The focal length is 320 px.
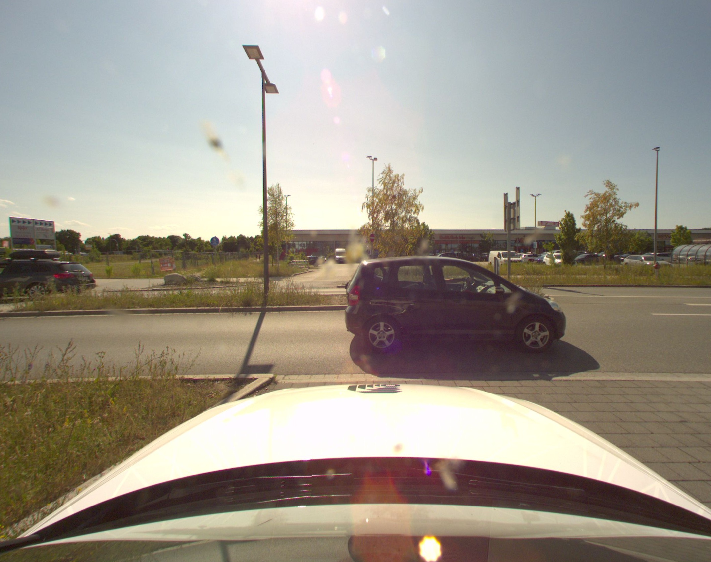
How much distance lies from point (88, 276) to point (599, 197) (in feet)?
98.2

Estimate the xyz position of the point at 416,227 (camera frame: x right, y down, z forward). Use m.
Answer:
(4.55, -3.86, 23.32)

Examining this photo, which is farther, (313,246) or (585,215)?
(313,246)

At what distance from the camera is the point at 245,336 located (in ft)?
21.5

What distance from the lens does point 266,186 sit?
32.5ft

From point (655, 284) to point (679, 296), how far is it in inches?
176

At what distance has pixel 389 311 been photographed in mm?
5174

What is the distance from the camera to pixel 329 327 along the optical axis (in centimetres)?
528

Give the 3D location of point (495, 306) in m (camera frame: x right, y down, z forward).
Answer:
(2.25, 0.40, 5.09)

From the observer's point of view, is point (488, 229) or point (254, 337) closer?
point (254, 337)

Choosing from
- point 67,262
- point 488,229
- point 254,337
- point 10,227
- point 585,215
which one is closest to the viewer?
point 254,337

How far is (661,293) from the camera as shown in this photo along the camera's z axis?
11.7 meters

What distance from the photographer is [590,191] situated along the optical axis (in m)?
22.9

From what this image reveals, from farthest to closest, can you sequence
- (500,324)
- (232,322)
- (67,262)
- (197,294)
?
1. (67,262)
2. (197,294)
3. (232,322)
4. (500,324)

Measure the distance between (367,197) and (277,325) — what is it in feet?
63.9

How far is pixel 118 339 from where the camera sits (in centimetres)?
650

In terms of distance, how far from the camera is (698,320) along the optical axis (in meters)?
7.05

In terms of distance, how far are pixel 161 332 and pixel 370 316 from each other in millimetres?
4564

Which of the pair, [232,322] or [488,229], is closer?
[232,322]

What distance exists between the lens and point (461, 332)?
5236mm

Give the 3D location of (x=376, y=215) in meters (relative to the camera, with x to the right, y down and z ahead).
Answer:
(1.66, -4.86, 23.90)

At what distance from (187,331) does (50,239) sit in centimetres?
1647

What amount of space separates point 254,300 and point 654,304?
38.3 ft
